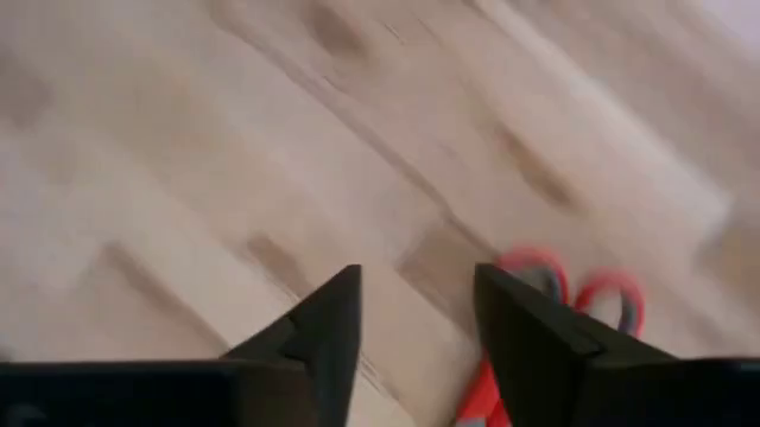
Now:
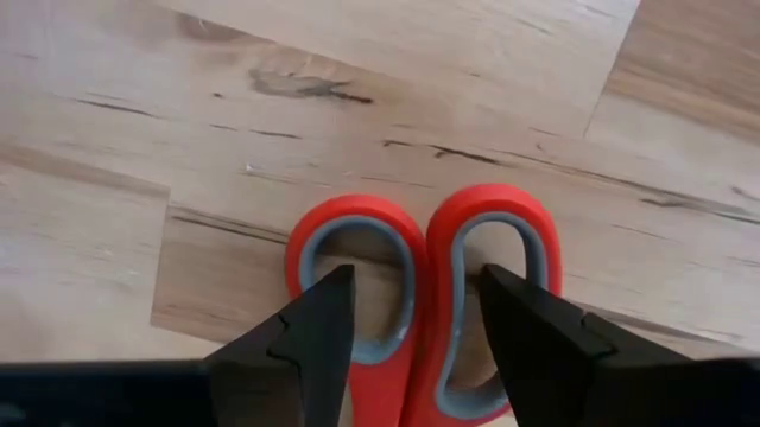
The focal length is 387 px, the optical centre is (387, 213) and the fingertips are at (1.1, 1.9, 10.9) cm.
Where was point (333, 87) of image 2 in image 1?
[544, 177]
